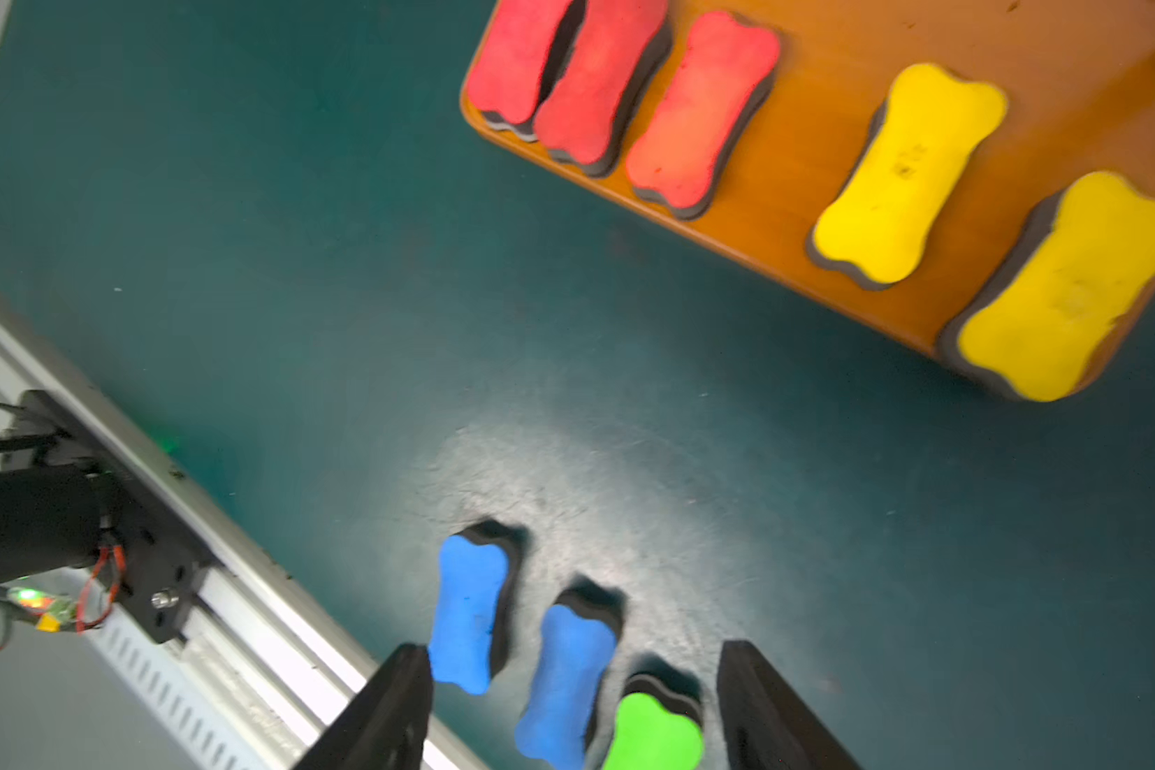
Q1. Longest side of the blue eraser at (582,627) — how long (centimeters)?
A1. Roughly 7.4 cm

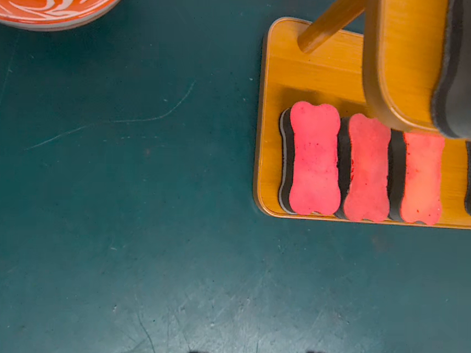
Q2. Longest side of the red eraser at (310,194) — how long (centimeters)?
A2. Roughly 6.9 cm

